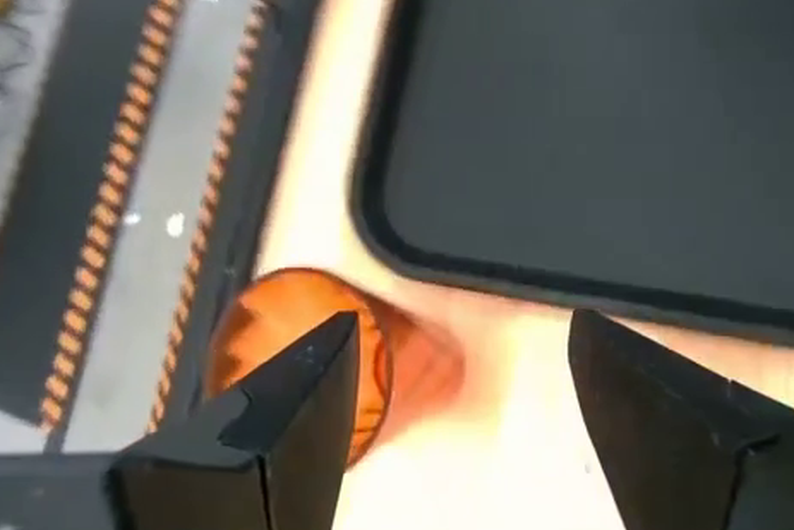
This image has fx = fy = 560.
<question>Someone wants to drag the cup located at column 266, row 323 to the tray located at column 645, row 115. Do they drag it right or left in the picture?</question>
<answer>right</answer>
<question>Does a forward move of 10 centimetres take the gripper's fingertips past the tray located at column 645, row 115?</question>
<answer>no</answer>
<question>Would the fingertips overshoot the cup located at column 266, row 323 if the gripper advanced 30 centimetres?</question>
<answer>yes</answer>
